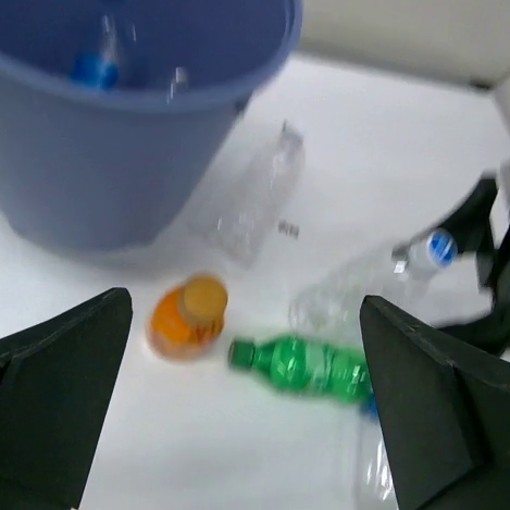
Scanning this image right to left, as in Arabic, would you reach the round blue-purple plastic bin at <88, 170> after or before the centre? After.
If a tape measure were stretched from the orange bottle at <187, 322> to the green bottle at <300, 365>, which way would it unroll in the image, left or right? Right.
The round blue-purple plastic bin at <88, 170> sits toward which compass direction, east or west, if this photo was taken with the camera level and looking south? East.
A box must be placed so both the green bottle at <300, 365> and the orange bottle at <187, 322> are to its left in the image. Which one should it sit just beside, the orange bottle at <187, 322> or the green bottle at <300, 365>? The green bottle.
